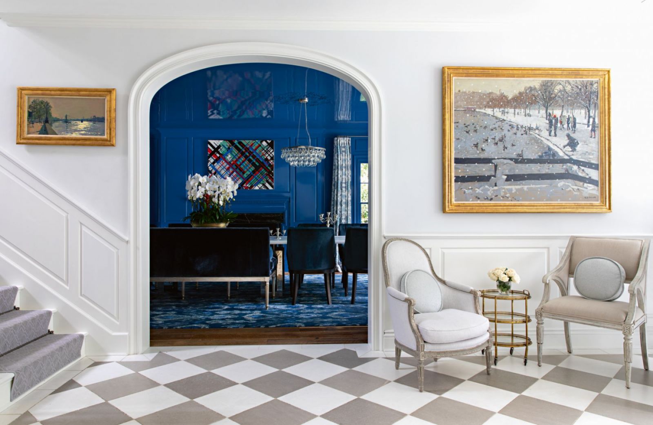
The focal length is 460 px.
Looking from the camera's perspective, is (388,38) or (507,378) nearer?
(507,378)

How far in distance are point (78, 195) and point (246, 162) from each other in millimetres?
4645

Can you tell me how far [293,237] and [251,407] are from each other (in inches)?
110

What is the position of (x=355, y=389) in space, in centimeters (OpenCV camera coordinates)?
(18, 109, 283)

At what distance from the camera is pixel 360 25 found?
3604 mm

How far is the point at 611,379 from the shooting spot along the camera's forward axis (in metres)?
3.00

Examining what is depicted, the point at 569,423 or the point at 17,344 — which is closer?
the point at 569,423

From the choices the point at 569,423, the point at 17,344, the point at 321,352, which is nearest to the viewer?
the point at 569,423

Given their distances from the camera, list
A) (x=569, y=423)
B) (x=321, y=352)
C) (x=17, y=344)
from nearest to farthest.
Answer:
1. (x=569, y=423)
2. (x=17, y=344)
3. (x=321, y=352)

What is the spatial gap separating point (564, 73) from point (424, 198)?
4.94 feet

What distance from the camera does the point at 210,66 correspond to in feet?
12.0

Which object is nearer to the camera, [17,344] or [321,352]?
[17,344]

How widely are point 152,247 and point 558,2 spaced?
162 inches

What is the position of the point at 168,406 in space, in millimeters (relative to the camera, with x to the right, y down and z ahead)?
(-888, 1092, 2570)

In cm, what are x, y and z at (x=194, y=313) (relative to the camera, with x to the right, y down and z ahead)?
(-141, 108, 489)

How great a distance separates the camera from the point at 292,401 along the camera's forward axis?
265 cm

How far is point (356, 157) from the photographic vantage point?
8.30 m

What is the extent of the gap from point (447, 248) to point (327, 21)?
2.03 metres

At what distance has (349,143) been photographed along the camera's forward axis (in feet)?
26.8

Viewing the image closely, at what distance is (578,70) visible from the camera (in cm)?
366

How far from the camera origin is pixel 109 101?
11.5 feet

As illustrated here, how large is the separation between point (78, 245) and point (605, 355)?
412 cm

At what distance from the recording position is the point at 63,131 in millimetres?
3492
